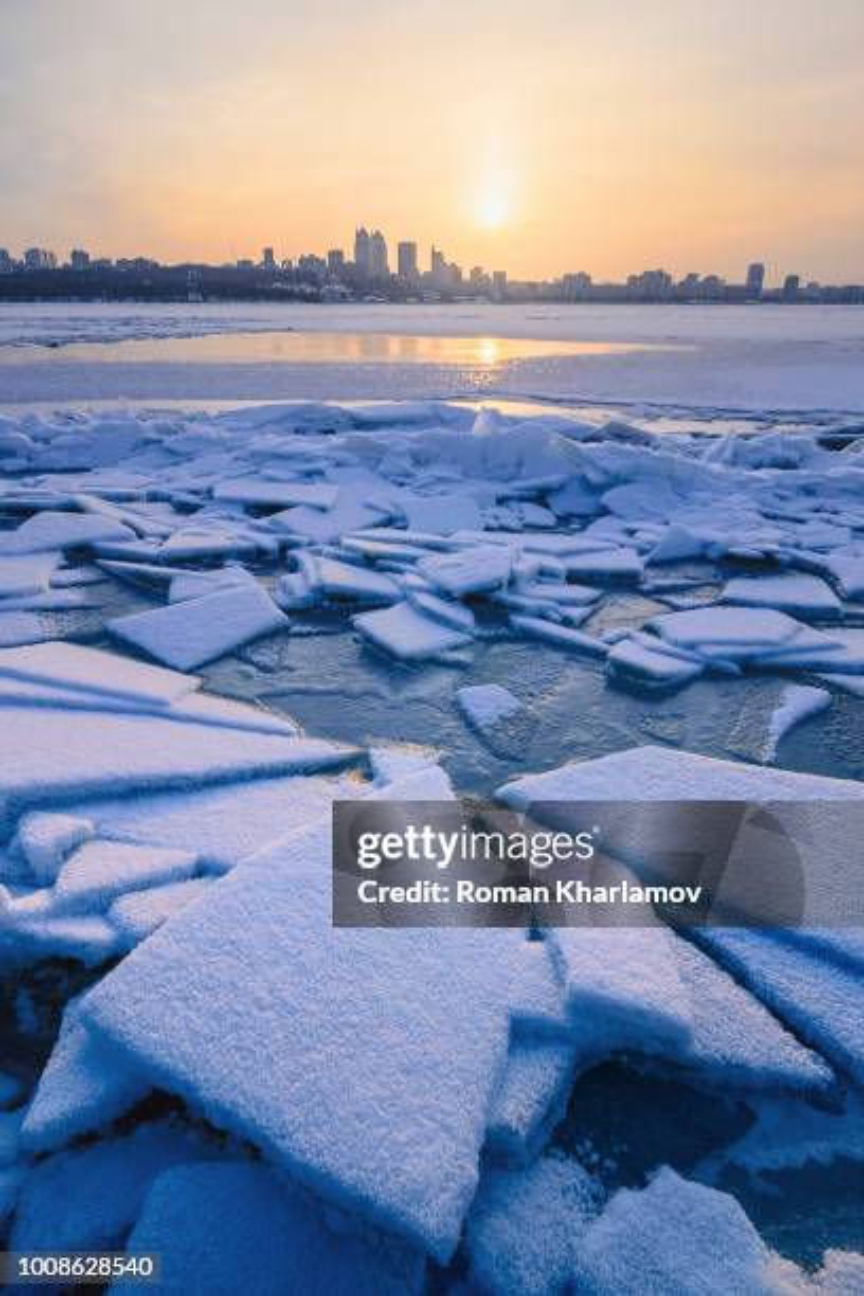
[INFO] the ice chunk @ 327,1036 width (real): 0.64m
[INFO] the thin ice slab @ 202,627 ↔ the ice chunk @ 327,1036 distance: 1.90m
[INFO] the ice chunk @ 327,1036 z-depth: 1.45m
